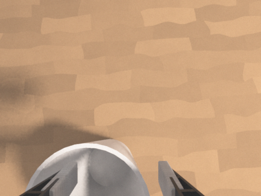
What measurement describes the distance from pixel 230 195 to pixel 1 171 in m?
0.304

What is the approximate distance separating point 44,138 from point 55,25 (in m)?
0.169

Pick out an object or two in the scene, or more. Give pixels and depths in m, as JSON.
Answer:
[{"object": "cup", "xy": [96, 169], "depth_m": 0.176}]

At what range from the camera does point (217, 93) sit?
0.616ft

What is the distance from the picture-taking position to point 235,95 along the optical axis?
0.187 metres

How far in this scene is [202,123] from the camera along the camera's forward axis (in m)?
0.183

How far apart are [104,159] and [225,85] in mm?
193

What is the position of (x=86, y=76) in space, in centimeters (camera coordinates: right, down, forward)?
(-6.3, -3.2, 19.6)

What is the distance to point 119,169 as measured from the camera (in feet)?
0.575

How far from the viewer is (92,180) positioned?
0.172 metres

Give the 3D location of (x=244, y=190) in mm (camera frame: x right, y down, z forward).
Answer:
(145, 117, 172)

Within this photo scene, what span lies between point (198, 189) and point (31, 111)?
9.86 inches

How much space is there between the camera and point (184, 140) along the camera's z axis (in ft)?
0.595

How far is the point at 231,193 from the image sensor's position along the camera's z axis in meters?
0.172

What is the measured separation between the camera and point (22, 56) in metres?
0.203

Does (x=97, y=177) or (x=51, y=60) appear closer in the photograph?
(x=97, y=177)
